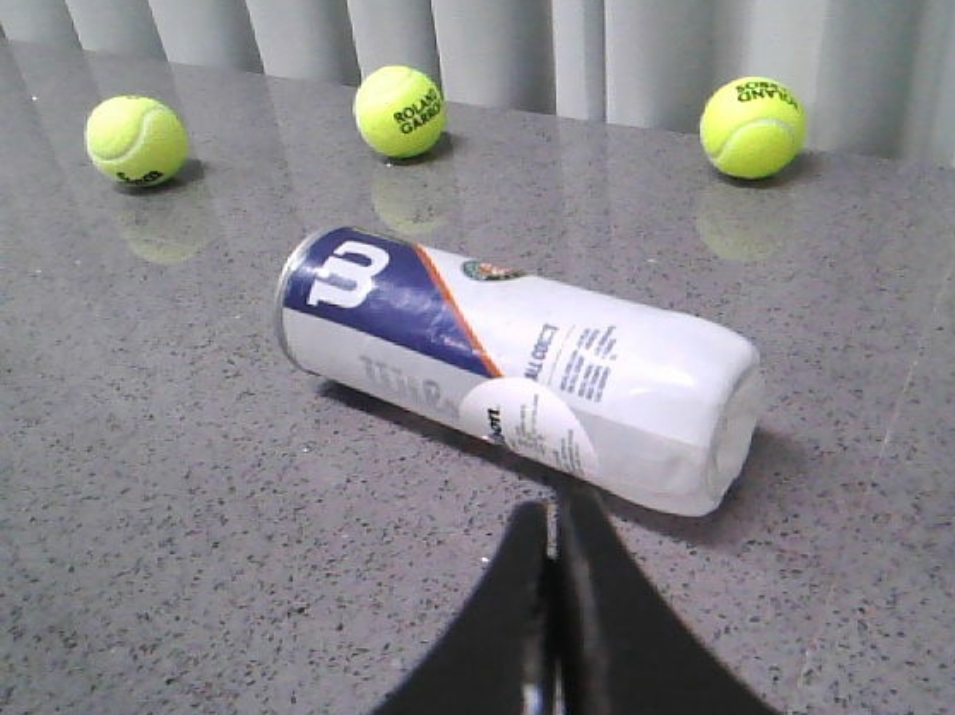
<question>So how long's the can (cm)? Reply in plain English.</question>
<answer>Approximately 20.9cm.</answer>
<question>9cm wide hole, the can pass or not
True or false?</question>
<answer>True.</answer>
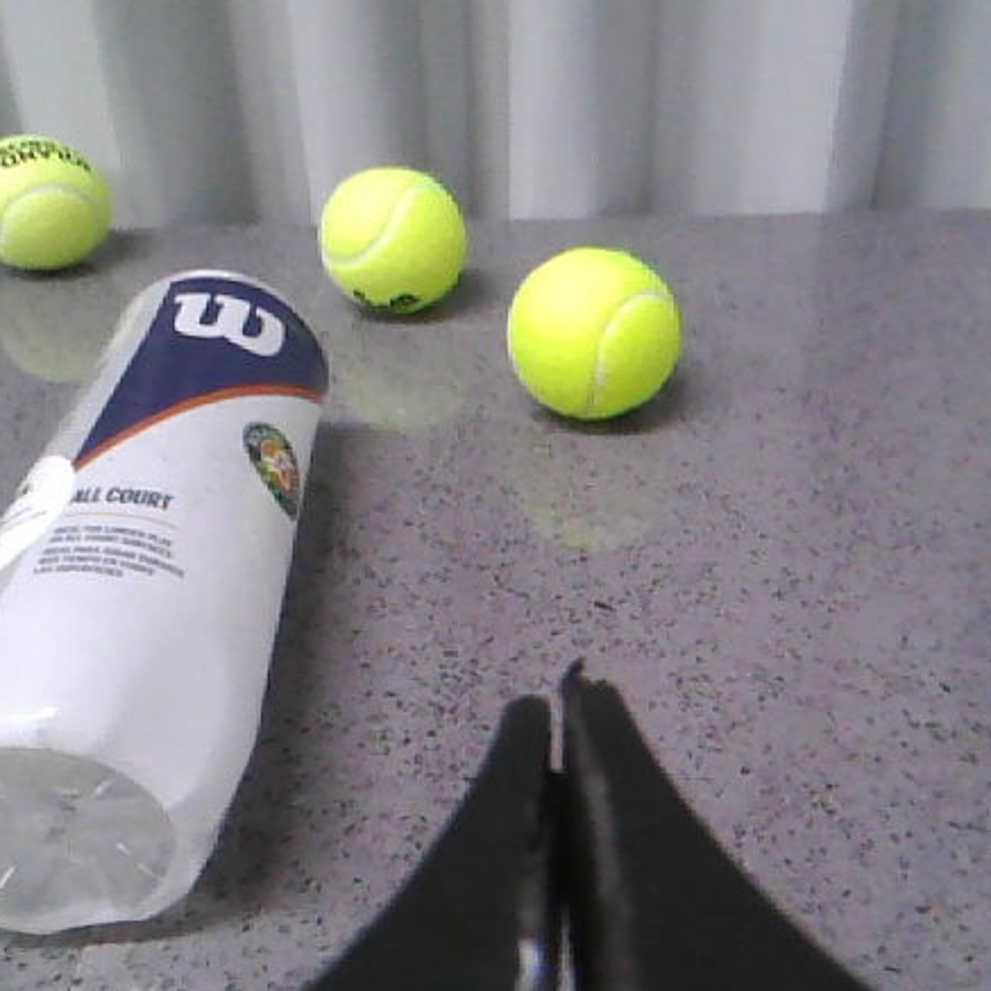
<question>13cm wide hole, the ball at (x=593, y=325) pass or not
True or false?</question>
<answer>True.</answer>
